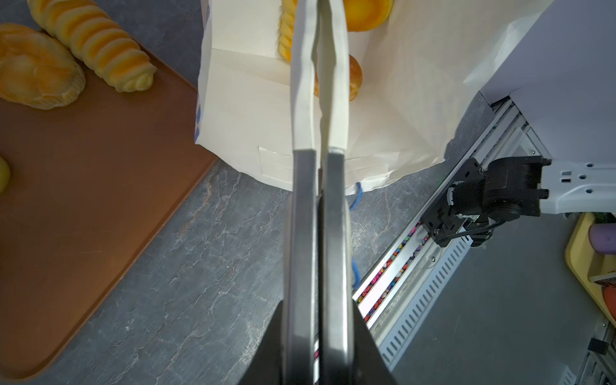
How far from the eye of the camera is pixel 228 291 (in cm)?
31.9

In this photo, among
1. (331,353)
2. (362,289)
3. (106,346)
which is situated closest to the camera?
(331,353)

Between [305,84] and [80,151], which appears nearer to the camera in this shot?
[305,84]

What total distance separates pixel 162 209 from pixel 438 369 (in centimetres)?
51.9

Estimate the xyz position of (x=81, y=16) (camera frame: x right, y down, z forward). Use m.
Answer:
(-0.281, -0.204, 0.273)

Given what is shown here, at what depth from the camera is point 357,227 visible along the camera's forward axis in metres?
0.383

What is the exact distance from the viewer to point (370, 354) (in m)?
0.062

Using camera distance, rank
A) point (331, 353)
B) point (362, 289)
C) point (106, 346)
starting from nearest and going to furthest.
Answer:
point (331, 353), point (106, 346), point (362, 289)

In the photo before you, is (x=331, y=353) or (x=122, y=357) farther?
(x=122, y=357)

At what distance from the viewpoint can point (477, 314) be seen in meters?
0.423

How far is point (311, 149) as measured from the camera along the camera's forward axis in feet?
0.238

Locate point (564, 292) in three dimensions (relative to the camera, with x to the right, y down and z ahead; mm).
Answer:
(595, 217, 491)

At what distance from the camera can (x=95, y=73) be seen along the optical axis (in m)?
0.308

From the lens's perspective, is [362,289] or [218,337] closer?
[218,337]

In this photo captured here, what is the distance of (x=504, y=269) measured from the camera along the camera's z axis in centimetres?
45.6

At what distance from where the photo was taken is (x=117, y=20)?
32.7 cm

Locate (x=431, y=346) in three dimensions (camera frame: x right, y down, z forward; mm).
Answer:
(222, 258, 389)

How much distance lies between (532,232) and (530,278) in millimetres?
98

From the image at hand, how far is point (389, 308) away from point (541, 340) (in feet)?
1.241

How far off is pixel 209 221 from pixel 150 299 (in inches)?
4.59

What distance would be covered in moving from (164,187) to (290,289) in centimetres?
31.7

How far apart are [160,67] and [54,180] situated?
195 mm

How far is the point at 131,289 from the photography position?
0.953 ft
